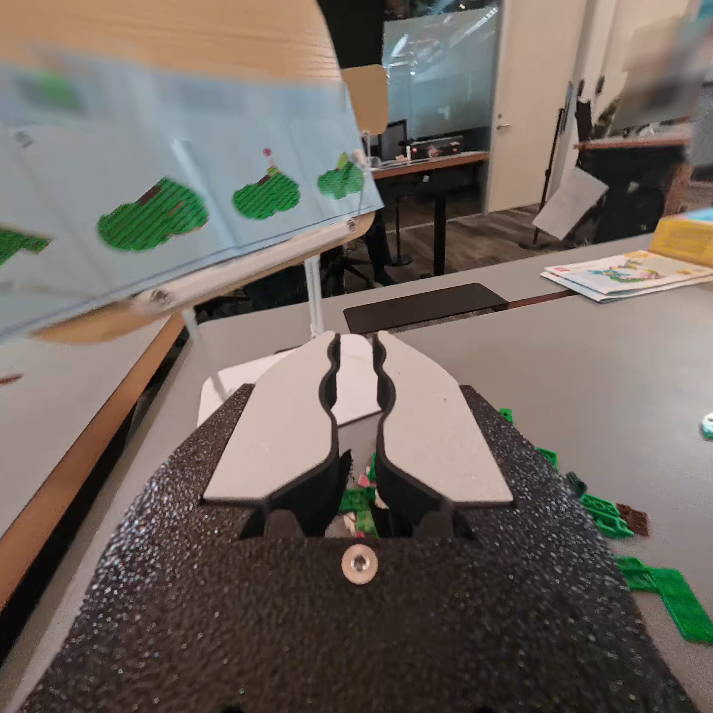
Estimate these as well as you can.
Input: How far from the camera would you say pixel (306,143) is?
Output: Around 28.4 cm.
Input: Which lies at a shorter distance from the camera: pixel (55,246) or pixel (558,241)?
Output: Pixel (55,246).
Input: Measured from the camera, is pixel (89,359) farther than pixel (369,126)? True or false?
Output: False.
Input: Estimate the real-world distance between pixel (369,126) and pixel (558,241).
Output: Around 225.4 cm.
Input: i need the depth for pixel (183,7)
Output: Around 21.3 cm.
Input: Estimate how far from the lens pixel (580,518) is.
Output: Around 6.0 cm.
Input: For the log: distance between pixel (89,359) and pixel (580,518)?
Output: Around 52.3 cm.
